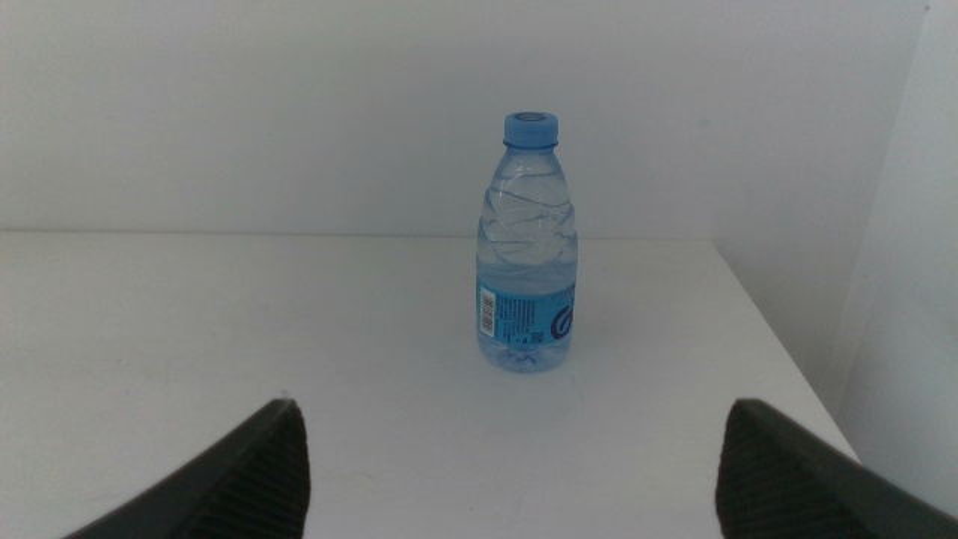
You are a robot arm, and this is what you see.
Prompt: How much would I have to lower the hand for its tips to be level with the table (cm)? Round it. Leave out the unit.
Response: 18

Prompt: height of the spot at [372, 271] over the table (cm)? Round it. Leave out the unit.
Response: 0

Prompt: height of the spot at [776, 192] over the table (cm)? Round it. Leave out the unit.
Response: 6

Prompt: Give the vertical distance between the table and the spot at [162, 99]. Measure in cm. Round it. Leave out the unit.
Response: 12

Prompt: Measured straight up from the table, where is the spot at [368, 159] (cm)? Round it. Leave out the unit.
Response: 7

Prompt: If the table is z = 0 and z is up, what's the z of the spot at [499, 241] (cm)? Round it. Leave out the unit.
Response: 9

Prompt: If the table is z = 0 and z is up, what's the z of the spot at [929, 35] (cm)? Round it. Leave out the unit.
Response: 20

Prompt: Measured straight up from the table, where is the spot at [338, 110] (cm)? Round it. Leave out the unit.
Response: 12

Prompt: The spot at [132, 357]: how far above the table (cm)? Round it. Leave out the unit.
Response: 0

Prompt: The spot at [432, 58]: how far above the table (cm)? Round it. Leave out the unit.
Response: 16

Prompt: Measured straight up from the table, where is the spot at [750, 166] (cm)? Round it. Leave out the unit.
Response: 8

